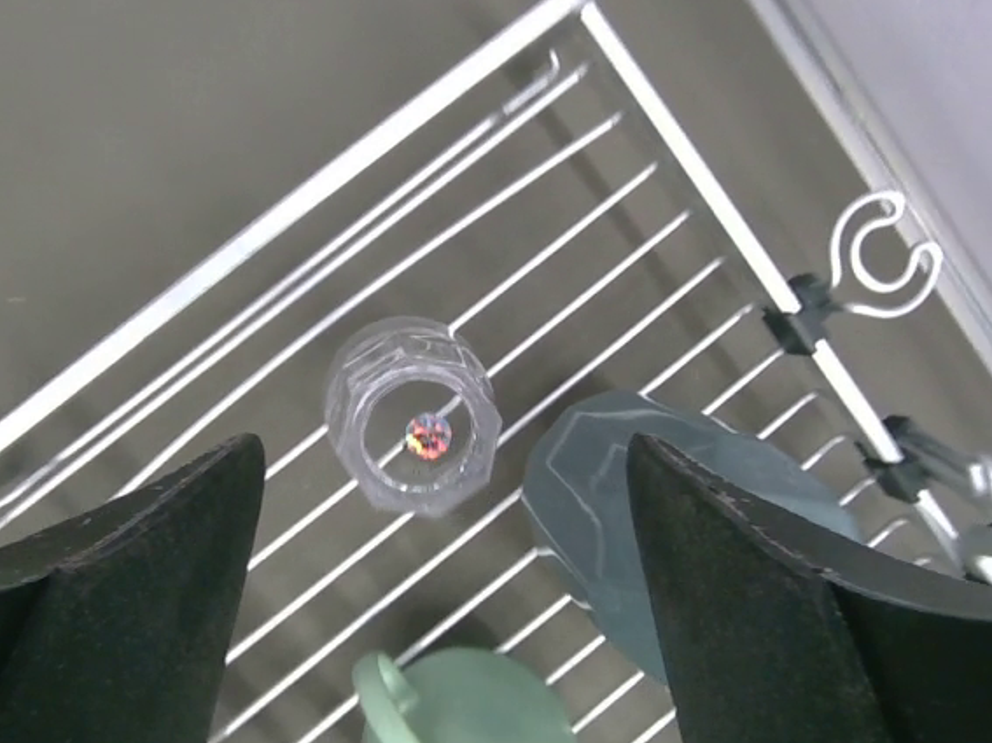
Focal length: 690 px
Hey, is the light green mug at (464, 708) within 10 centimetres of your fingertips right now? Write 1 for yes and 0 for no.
0
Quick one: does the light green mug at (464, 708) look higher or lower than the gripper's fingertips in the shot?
lower
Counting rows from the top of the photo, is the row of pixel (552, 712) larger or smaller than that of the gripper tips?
larger
